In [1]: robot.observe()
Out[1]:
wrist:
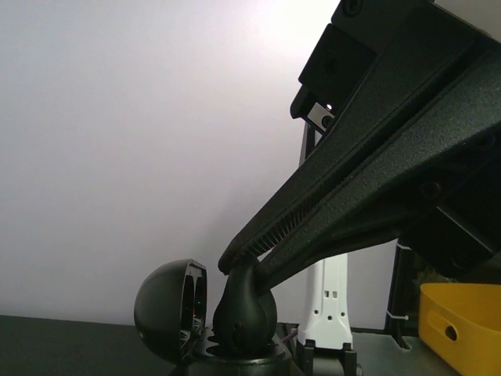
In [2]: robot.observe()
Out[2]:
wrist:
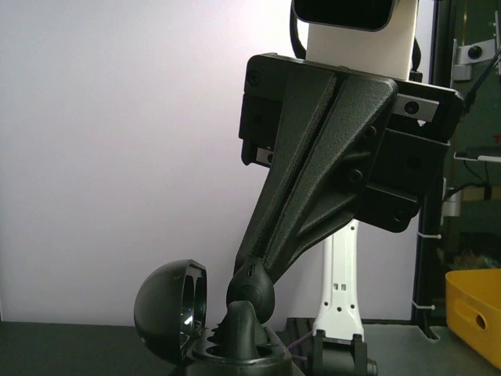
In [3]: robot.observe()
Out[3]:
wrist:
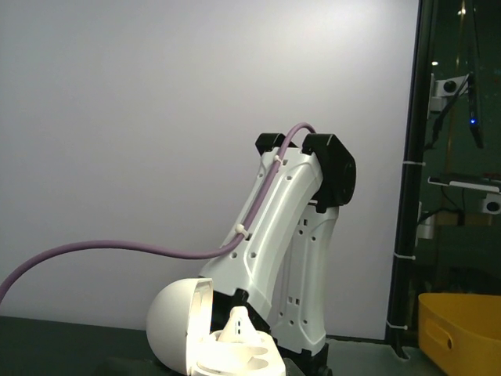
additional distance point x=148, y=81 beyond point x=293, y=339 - 12.6 inches
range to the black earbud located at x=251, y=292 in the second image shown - 4.3 inches
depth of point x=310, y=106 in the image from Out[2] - 5.6 inches
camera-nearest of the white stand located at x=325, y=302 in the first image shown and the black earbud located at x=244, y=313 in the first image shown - The black earbud
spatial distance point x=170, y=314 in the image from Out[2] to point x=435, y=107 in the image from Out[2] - 5.5 inches
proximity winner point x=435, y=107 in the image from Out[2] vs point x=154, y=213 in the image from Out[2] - Point x=435, y=107 in the image from Out[2]
